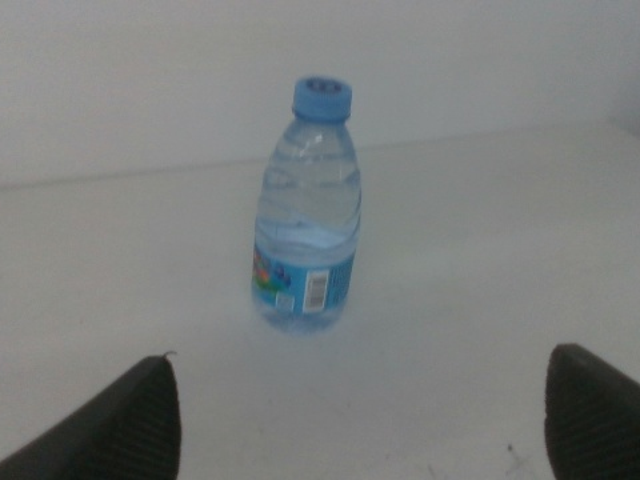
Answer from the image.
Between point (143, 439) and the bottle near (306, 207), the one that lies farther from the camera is the bottle near (306, 207).
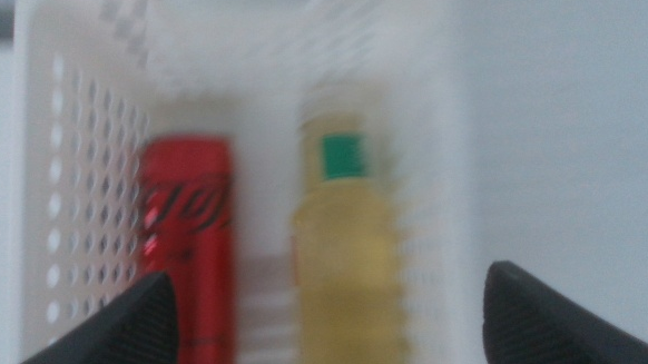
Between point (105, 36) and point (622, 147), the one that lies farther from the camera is point (622, 147).
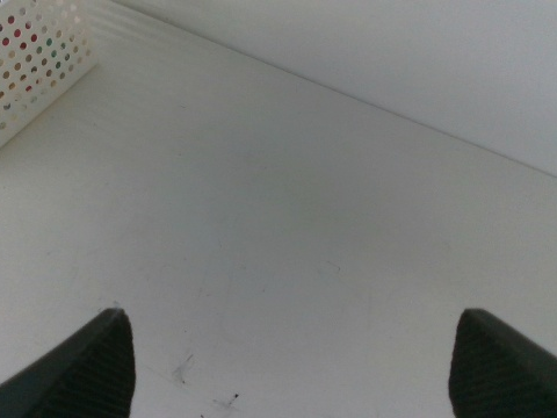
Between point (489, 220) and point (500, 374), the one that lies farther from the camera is point (489, 220).
